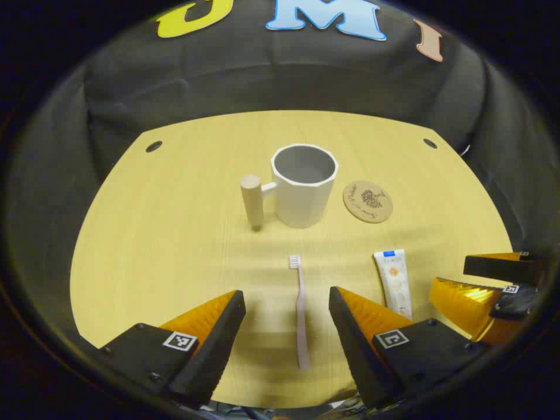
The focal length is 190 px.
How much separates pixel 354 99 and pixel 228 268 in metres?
0.697

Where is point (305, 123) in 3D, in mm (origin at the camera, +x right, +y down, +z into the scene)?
(76, -289, 486)

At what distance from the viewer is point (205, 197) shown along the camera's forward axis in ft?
1.030

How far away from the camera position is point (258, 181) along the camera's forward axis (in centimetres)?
20.0

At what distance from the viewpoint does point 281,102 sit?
1.812 ft

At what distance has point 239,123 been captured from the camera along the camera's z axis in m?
0.488

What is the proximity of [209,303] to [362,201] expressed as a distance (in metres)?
0.296

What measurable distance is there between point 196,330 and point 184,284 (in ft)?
0.588

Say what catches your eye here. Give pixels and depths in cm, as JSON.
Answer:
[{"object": "round wooden handle", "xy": [253, 203], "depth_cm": 21.5}, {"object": "yellow wooden desktop", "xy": [153, 256], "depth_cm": 24.2}]

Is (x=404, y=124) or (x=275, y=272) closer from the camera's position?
(x=275, y=272)

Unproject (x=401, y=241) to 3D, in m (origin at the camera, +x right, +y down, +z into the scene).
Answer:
(0.209, 0.061, 0.264)

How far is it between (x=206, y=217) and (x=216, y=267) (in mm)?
97

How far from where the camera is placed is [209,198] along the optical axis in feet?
1.027

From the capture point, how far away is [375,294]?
217mm

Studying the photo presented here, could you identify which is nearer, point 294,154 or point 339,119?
point 294,154

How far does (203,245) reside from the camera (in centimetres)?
26.0

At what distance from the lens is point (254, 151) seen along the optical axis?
39.7 centimetres

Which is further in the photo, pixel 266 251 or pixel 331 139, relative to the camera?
pixel 331 139
